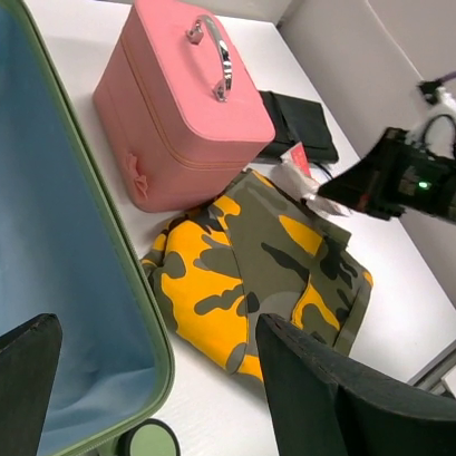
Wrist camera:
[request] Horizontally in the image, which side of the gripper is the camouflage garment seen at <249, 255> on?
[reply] right
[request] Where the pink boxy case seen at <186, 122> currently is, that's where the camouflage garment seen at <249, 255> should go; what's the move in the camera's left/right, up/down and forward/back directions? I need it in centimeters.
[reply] 7.8 centimeters to the left, 12.1 centimeters up and 11.3 centimeters back
